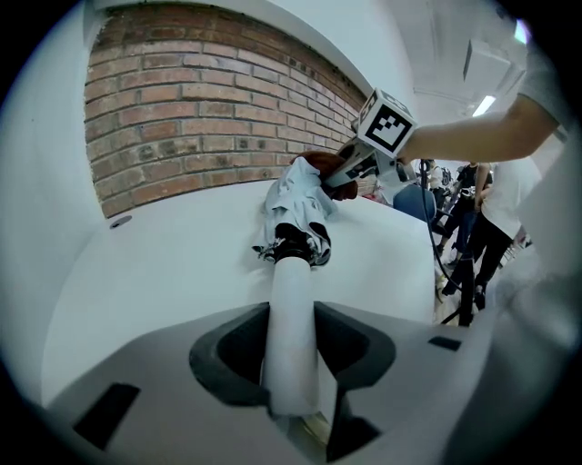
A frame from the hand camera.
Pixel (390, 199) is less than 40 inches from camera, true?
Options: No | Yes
No

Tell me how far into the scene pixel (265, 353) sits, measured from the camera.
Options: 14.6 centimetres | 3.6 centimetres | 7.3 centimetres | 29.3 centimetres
7.3 centimetres

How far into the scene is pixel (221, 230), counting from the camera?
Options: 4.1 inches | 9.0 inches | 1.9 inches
9.0 inches

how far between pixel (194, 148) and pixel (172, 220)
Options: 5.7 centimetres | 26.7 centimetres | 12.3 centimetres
26.7 centimetres

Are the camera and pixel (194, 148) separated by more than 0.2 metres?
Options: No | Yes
Yes

